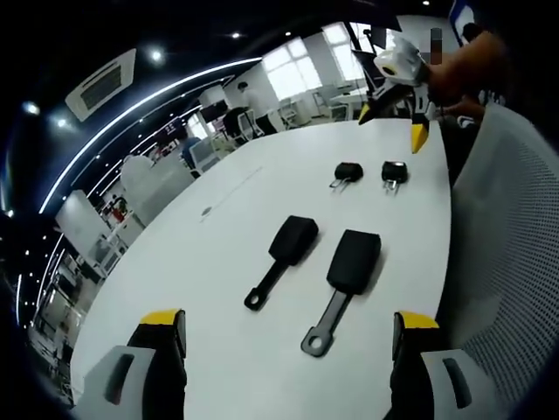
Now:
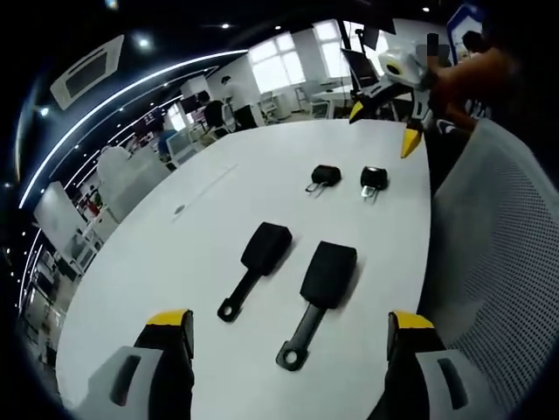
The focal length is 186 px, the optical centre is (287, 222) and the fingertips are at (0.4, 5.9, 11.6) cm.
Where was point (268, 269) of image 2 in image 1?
[296, 259]
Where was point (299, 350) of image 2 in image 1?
[324, 336]
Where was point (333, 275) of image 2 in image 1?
[359, 260]
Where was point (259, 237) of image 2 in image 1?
[286, 229]
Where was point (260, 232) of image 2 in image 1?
[287, 225]
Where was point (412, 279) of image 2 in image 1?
[435, 266]
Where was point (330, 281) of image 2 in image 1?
[356, 266]
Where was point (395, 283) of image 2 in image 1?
[418, 270]
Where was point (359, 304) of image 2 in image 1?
[384, 291]
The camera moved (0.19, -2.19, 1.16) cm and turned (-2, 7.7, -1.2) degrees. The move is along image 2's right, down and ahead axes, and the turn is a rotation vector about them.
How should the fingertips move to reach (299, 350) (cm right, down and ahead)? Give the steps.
Match in image 1: (324, 336)
Lens distortion: too large to triangulate
Depth ≈ 16.9 cm
Right of the camera ≈ 1.3 cm
Down from the camera ≈ 14.0 cm
From the fingertips = (right, down, depth) - fingertips = (1.3, 14.0, 16.9) - (0.4, 5.9, 11.6) = (0.9, 8.1, 5.3) cm
Between the fingers? no
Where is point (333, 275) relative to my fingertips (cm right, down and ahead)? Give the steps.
Match in image 1: (359, 260)
Lens distortion: small
Corrected for the turn = (359, 260) rotated by (2, -7.7, 1.2) degrees = (330, 253)
Shift in y = 253 - 275 = -22 px
Pixels from centre = 253 - 222 = 31 px
Depth = (focal length × move down - pixels from centre × move ahead) / shift = (186 × (-2.19) - 31 × 1.16) / (-22) = (-407.34 - 35.96) / (-22) = -443.3 / (-22) = 20.2 cm
Right of the camera ≈ 5.3 cm
Down from the camera ≈ 6.1 cm
From the fingertips = (right, down, depth) - fingertips = (5.3, 6.1, 20.2) - (0.4, 5.9, 11.6) = (4.9, 0.2, 8.6) cm
Between the fingers? no
